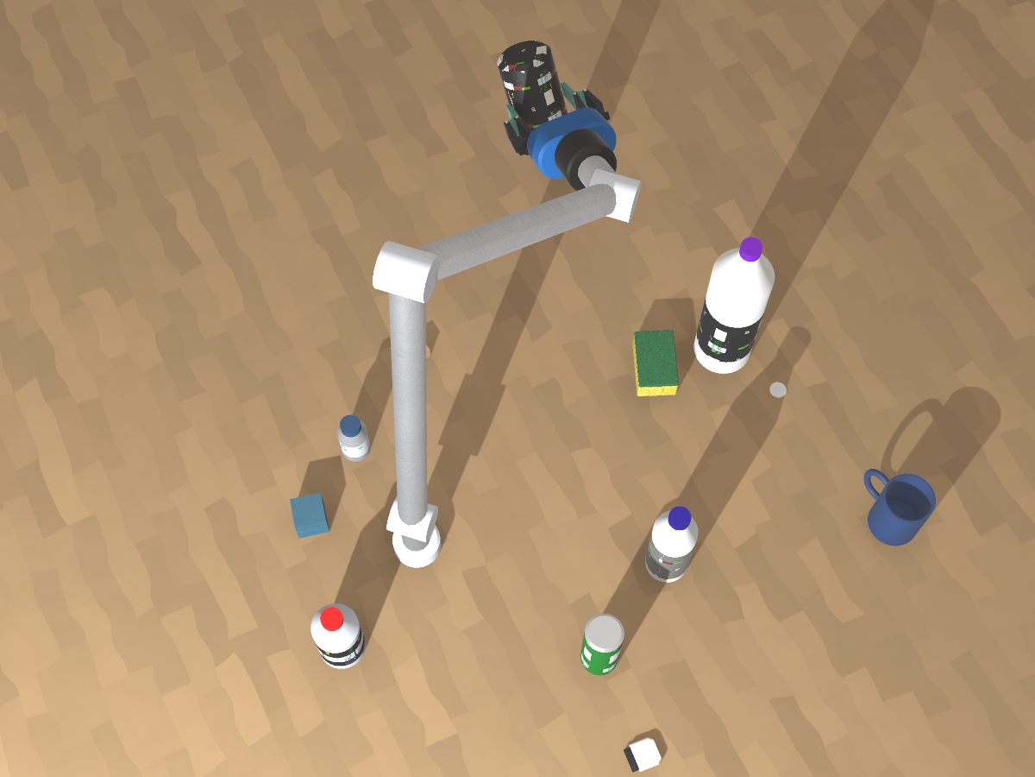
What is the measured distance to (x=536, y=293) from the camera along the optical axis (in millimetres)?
2345

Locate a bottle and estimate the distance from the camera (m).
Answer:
(338, 635), 1.992 m

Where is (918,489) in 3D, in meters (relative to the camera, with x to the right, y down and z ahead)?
(0.576, 0.144, 2.134)

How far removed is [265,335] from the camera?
231.2cm

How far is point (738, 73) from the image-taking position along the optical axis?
2524 millimetres

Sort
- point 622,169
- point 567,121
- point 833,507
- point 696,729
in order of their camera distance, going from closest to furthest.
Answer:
point 567,121
point 696,729
point 833,507
point 622,169

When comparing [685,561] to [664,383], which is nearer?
[685,561]

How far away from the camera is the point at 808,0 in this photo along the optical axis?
2590mm

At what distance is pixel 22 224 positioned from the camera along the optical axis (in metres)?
2.394

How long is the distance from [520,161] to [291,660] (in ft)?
2.938

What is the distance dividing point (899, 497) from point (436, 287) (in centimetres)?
77.7

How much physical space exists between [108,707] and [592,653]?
0.679m

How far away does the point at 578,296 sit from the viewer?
2.343 m

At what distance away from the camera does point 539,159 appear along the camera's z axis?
74.97 inches

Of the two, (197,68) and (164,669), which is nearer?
(164,669)

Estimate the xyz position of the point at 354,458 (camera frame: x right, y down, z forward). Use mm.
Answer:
(-243, 105, 2215)

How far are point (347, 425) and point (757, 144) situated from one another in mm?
850

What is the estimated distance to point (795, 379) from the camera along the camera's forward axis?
2285 millimetres
